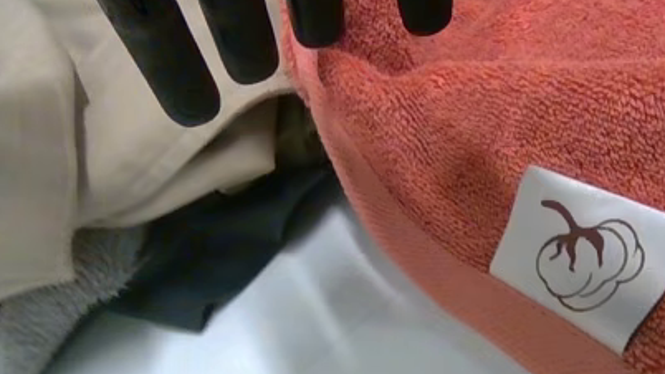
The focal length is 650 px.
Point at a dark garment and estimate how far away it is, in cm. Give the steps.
Pixel: (205, 250)
Opposite edges: (137, 317), (284, 170)
Size in pixels = √((284 − 137)² + (317 − 170)²) = 208 px
Actual size ≈ 8.3 cm
Depth = focal length × actual size / size in pixels = 650 × 8.3 / 208 = 25.9 cm
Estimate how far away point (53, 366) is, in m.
0.261
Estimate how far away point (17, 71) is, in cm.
22.9
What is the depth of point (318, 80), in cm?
20.9
